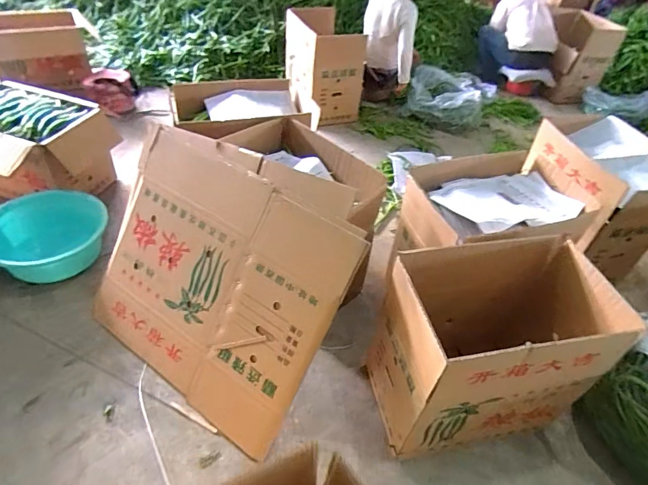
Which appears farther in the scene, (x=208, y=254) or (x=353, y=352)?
(x=353, y=352)

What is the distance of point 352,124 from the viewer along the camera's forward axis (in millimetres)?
2856

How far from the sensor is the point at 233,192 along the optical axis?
1.288 meters

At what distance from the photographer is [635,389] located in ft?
3.885

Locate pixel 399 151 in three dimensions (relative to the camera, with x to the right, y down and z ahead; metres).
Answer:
(0.461, -0.550, 2.564)

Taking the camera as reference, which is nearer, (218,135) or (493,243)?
(493,243)

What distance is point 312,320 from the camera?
1.147 meters

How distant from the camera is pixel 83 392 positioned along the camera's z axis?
53.58 inches

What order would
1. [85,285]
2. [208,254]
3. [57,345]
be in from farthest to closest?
[85,285] > [57,345] > [208,254]

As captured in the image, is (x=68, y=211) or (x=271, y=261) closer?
(x=271, y=261)

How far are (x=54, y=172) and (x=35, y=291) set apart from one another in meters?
0.525

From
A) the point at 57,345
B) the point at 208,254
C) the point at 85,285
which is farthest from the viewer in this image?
the point at 85,285

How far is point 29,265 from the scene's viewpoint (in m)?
1.545

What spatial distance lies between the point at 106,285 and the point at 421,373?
3.677 ft

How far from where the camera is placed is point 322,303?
113.2 centimetres

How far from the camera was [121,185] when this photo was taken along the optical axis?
2135mm

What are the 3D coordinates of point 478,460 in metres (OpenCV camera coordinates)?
(0.485, 0.683, 1.321)

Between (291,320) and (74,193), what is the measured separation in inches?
51.26

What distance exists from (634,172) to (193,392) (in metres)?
1.920

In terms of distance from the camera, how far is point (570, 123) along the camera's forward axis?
1977 mm

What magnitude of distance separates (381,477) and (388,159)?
1.708 m

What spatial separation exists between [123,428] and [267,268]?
678 mm

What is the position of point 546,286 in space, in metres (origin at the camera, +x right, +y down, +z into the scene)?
(0.675, 0.135, 1.284)
